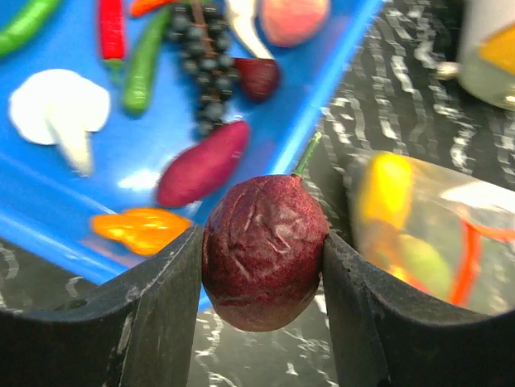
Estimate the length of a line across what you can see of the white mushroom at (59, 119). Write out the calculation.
Actual size ≈ 7.3 cm
Edge pixels: (44, 144), (86, 78)
Size in the image = √((86 − 44)² + (144 − 78)²) = 78 px
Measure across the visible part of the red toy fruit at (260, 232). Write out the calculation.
Actual size ≈ 4.7 cm
Edge pixels: (204, 232), (329, 232)
Size in the image = 329 − 204 = 125 px
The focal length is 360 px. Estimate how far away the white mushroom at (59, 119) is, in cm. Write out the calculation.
Depth = focal length × actual size / size in the image = 360 × 7.3 / 78 = 33.7 cm
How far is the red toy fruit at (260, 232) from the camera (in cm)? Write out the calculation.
Depth = focal length × actual size / size in the image = 360 × 4.7 / 125 = 13.5 cm
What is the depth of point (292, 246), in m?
0.125
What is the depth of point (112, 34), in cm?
33.9
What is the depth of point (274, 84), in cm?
37.4
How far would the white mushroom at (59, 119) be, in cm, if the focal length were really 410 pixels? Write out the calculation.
Depth = focal length × actual size / size in the image = 410 × 7.3 / 78 = 38.4 cm
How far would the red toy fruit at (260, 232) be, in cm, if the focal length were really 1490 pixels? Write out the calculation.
Depth = focal length × actual size / size in the image = 1490 × 4.7 / 125 = 56.0 cm
